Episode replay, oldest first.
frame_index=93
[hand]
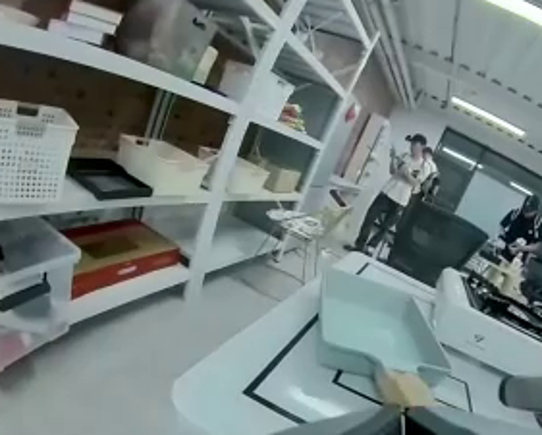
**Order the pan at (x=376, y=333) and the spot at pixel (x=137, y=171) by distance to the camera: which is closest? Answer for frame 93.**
The pan at (x=376, y=333) is closest.

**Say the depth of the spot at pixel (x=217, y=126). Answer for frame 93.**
Close to 2.22m.

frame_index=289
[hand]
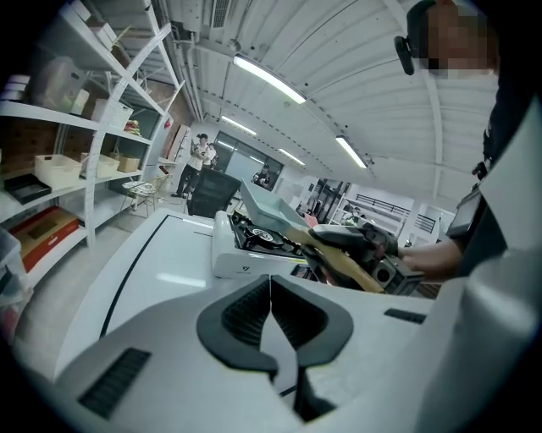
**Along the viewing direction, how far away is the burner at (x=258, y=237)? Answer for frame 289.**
About 0.33m from the camera.

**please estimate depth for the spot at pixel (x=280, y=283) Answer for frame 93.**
Looks like 2.15m.

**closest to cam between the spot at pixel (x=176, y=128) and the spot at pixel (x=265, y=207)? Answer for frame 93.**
Should be the spot at pixel (x=176, y=128).

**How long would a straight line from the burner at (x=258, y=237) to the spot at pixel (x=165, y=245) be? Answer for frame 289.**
Roughly 0.23m.

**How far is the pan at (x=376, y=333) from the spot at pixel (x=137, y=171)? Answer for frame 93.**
approx 1.12m

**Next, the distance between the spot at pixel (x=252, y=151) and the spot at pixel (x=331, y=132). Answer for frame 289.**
I get 2.99m.

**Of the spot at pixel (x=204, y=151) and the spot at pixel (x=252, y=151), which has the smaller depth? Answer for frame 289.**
Closer: the spot at pixel (x=204, y=151)

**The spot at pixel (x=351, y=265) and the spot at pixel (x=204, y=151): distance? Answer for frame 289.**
That's roughly 3.29m.

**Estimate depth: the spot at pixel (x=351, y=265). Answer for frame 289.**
Estimated at 0.13m.

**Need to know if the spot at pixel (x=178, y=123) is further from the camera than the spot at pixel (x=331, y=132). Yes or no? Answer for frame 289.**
yes

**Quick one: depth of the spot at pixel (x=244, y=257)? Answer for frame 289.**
About 0.25m.

